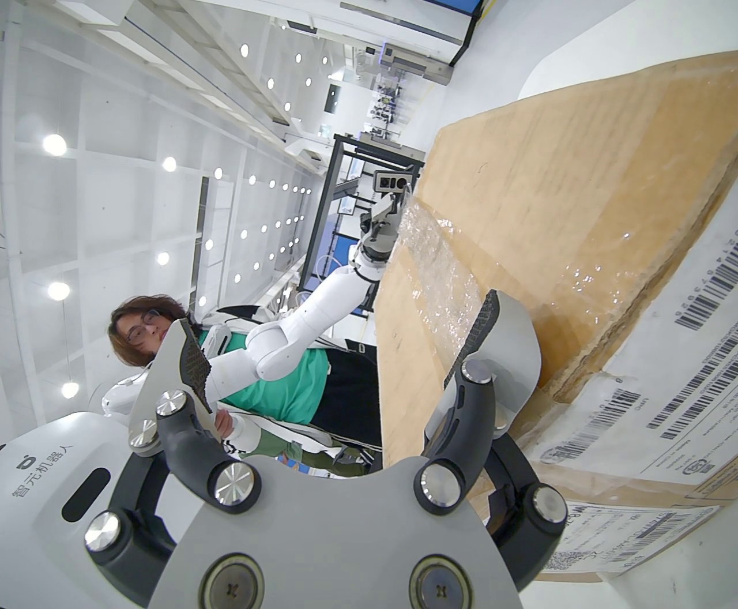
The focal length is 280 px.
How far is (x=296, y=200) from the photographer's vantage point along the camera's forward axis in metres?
6.257

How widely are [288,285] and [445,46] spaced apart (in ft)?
16.479

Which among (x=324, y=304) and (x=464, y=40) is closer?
(x=324, y=304)

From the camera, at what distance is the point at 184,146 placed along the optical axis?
3.706 meters

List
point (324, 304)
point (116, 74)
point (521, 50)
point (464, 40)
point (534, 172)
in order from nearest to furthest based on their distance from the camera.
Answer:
point (534, 172) → point (324, 304) → point (521, 50) → point (116, 74) → point (464, 40)

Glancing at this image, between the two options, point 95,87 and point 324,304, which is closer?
point 324,304

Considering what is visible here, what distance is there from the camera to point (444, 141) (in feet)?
0.889

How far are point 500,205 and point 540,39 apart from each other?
263.2cm

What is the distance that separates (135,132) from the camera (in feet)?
9.710

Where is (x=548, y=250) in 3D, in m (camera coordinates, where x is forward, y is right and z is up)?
(0.099, 0.072, 0.016)

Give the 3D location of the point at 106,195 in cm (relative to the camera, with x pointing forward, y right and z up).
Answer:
(284.7, -266.2, 104.7)

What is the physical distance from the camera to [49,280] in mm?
2504

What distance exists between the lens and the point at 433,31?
138.63 inches

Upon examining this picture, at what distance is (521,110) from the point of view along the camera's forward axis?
0.472ft

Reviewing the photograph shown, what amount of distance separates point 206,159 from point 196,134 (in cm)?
39.4

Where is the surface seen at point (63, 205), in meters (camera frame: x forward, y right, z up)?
(2.431, -2.733, 0.830)

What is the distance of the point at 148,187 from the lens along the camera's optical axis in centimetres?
334.4

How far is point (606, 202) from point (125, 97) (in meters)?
4.140

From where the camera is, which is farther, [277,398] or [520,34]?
[520,34]

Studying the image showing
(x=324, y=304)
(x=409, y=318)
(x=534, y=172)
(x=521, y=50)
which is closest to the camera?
(x=534, y=172)

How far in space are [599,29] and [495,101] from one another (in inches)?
101.70

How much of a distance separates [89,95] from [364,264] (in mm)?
3545

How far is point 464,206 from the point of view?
0.186 metres
